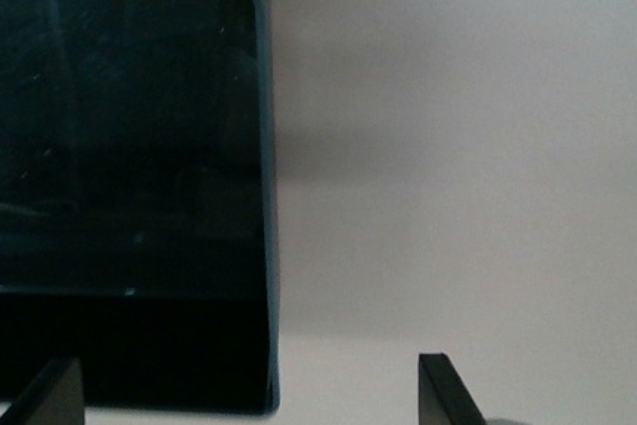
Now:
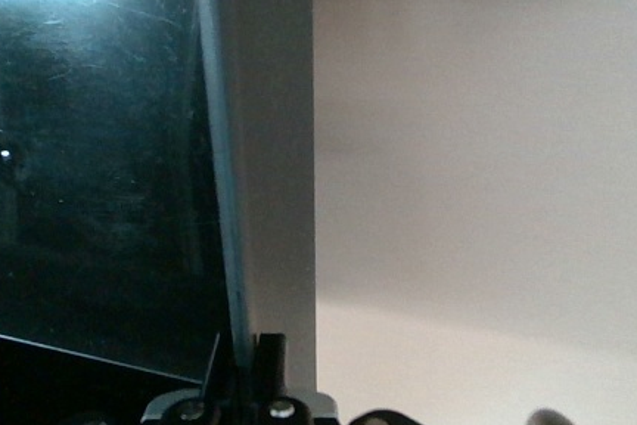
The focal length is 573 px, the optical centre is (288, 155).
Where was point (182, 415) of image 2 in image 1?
on the gripper
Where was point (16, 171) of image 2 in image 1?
out of view
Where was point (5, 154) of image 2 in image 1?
out of view
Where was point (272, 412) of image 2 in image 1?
on the gripper
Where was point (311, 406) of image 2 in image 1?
on the gripper
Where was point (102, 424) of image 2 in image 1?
on the gripper
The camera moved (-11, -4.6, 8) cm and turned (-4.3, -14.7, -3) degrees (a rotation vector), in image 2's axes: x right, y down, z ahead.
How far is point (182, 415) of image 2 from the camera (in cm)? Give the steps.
Same point in image 1: it moves with the camera, so can't triangulate
Depth ≈ 11.6 cm
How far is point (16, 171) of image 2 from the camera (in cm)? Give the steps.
Same point in image 1: out of view, so can't triangulate
Depth ≈ 29.4 cm
